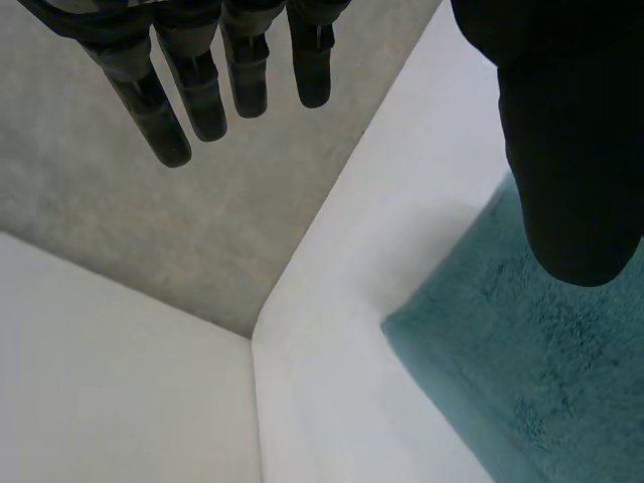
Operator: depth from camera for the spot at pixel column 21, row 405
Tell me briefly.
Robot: Maybe 28.4 cm.
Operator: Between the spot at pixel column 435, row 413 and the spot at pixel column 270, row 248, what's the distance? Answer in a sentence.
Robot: I'd say 40.3 cm.
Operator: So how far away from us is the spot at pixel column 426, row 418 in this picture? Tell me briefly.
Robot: Close to 19.7 cm.
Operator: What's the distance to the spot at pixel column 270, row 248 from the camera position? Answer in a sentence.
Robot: It's roughly 56.6 cm from the lens.
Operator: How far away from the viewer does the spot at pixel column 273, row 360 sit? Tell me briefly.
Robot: Roughly 43.8 cm from the viewpoint.
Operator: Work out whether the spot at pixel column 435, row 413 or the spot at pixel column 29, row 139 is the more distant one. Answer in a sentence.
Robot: That would be the spot at pixel column 29, row 139.
